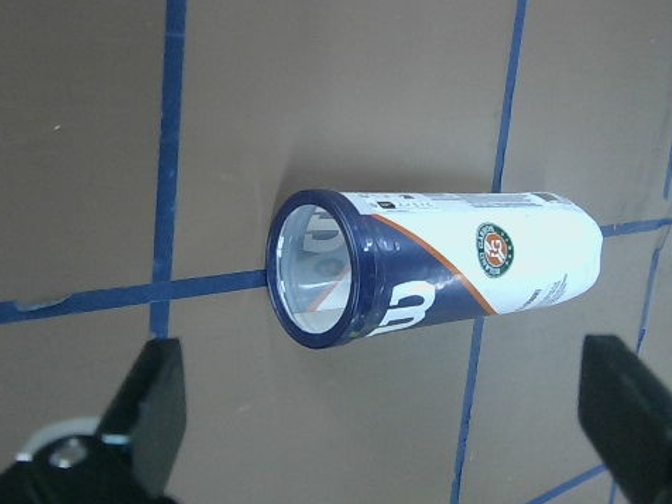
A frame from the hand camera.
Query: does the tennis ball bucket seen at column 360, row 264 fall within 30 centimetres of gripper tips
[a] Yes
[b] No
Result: a
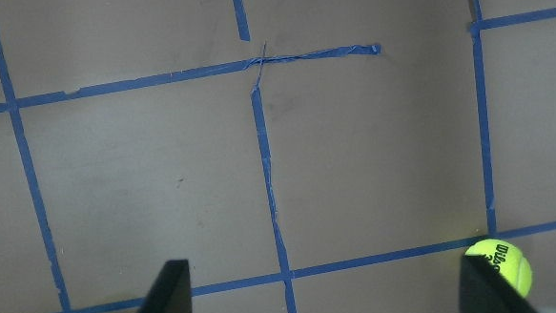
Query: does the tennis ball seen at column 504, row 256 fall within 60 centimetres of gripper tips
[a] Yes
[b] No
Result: a
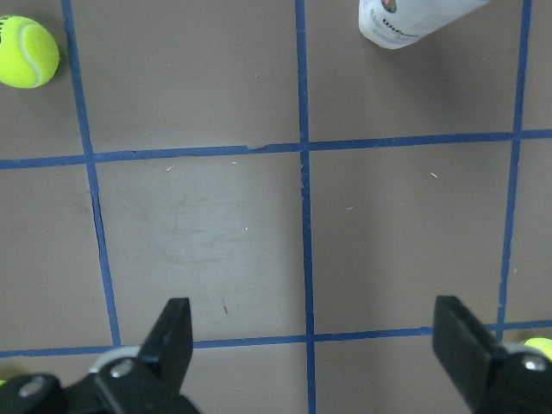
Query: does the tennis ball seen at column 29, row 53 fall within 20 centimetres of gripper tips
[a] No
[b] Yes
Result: a
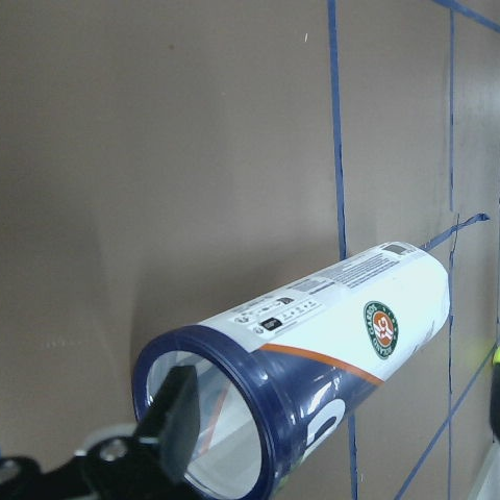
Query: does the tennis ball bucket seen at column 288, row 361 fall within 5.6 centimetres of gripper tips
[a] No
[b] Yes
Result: b
